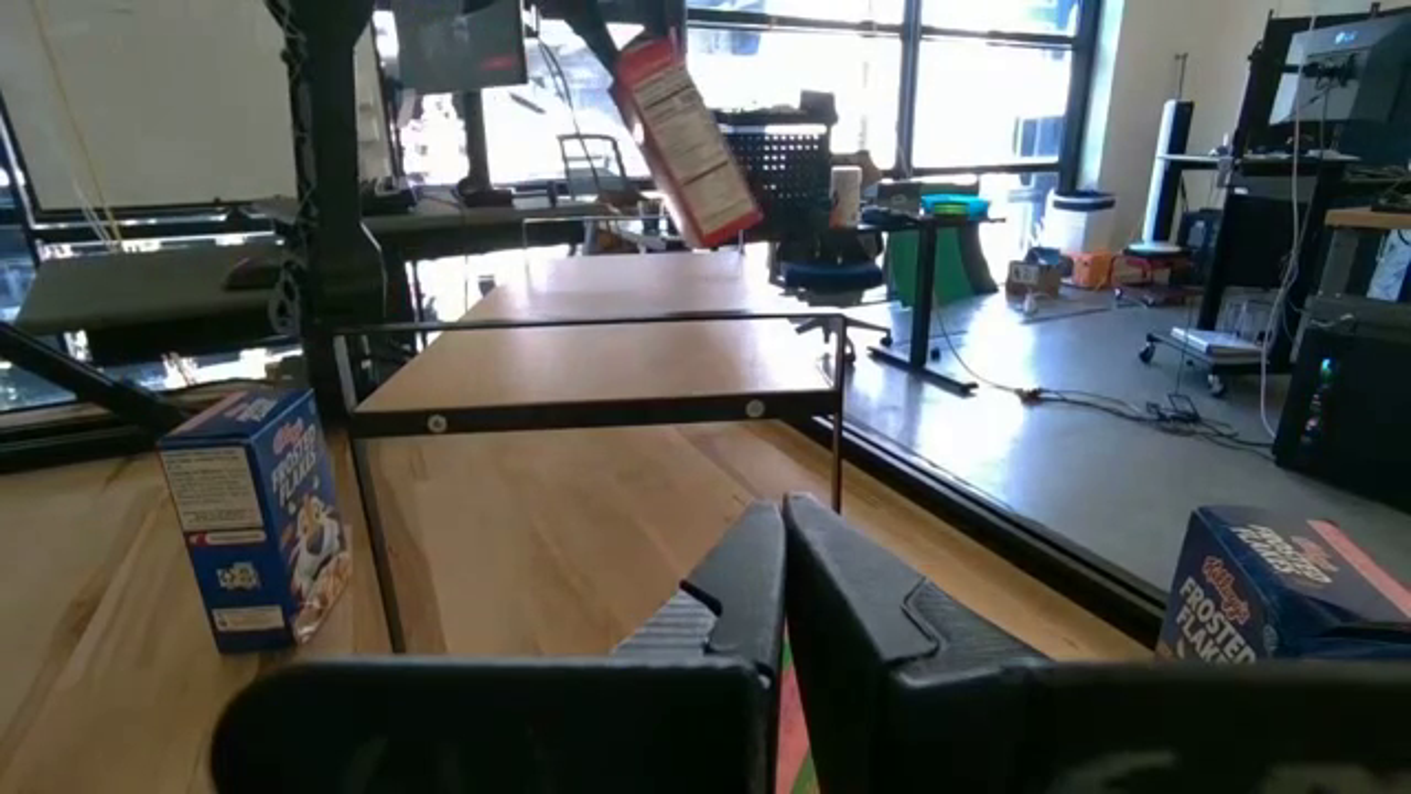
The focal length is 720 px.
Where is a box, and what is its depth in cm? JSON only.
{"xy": [248, 464], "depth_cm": 33.3}
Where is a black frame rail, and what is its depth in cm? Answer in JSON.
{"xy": [746, 406], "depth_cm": 29.2}
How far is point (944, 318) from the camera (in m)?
3.791
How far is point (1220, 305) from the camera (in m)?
3.438
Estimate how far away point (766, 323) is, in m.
0.407
